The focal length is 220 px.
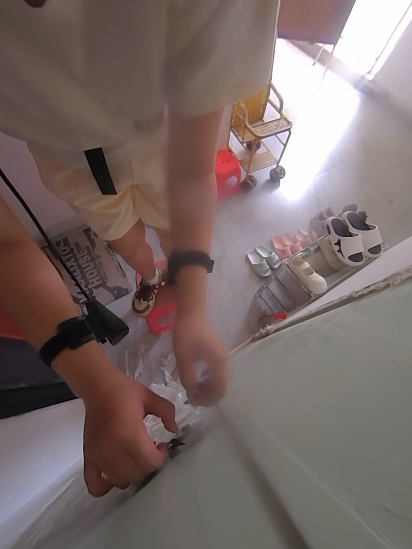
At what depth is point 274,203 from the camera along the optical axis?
215.2 centimetres

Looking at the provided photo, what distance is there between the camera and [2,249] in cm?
26.9

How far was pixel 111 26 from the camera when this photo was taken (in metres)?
0.166

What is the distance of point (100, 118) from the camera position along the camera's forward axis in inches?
9.16

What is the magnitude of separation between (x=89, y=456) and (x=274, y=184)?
2.397 metres

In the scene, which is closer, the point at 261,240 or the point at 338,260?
the point at 338,260

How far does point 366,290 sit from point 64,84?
0.536m

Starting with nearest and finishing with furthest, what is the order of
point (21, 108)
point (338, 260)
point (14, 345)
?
point (21, 108)
point (14, 345)
point (338, 260)

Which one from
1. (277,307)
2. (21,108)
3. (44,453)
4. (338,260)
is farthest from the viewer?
(277,307)

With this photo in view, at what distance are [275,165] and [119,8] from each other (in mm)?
2243

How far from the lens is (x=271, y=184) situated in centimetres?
214.4

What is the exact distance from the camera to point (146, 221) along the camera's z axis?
61.5 centimetres

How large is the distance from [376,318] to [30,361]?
134.7cm

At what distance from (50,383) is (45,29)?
4.314 feet

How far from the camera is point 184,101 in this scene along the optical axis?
232mm

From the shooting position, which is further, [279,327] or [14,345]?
[14,345]

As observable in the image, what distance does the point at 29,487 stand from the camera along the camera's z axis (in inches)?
28.29

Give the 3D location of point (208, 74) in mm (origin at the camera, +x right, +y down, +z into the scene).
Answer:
(2, -193, 208)

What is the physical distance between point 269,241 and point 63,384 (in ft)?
5.552

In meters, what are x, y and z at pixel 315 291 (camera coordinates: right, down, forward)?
(0.546, 0.085, 1.080)

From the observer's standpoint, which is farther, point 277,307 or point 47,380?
point 277,307

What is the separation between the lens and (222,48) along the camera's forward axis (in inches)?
7.49

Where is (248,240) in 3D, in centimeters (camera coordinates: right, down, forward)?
(36.1, -28.7, 183.6)
